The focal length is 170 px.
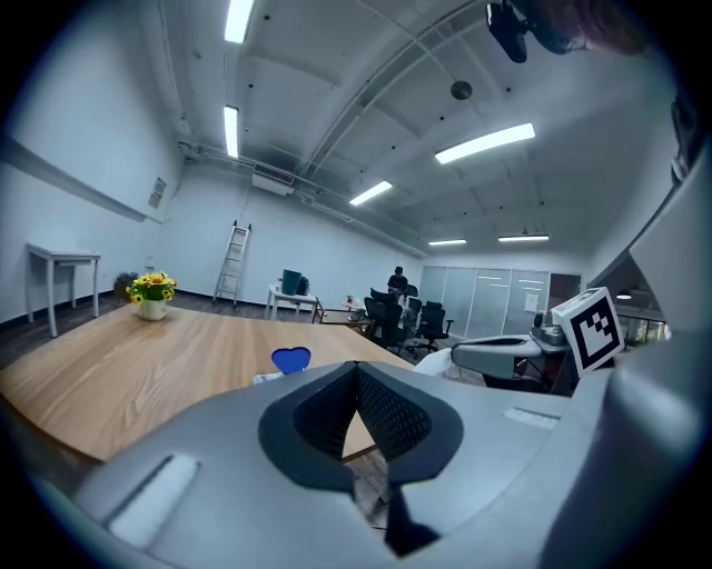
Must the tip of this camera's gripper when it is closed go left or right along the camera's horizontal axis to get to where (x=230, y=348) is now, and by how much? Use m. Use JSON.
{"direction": "left", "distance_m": 0.413}

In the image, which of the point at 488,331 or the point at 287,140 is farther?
the point at 488,331

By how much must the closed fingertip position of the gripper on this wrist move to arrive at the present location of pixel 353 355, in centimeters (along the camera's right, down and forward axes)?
(-1.3, 26.3, 54.8)

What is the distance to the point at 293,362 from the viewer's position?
411 mm

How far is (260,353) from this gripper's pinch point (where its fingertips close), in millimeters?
529

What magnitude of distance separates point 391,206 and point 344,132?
302.6 centimetres

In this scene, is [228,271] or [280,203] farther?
[280,203]

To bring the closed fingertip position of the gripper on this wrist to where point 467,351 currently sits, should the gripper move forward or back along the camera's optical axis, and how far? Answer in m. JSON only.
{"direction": "forward", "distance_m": 0.048}

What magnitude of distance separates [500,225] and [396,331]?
4.895 meters

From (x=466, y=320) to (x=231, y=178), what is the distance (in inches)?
301.15

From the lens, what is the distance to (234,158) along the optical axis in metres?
2.546

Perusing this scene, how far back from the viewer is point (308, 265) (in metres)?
4.310

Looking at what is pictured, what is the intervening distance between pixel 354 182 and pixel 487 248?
4700mm

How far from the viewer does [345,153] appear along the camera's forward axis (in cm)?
295.8

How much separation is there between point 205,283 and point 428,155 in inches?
208.26

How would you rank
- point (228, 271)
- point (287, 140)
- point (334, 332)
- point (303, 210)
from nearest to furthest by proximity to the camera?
point (334, 332) < point (287, 140) < point (228, 271) < point (303, 210)

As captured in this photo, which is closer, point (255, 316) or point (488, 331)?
point (255, 316)

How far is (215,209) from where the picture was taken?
9.776ft

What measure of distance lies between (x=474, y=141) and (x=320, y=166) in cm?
286.2

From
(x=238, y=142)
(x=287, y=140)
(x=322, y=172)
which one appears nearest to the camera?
(x=238, y=142)

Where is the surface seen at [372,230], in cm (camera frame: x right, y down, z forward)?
(54.1, -148.0, 497.2)

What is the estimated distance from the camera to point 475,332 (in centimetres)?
436.0

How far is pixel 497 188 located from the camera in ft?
9.076

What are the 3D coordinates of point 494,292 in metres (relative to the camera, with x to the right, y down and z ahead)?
(4.236, 0.421, 4.193)

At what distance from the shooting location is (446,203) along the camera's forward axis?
4048mm

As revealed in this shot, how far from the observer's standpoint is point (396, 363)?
642 mm

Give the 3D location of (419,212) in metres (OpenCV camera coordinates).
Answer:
(2.096, -2.122, 4.949)
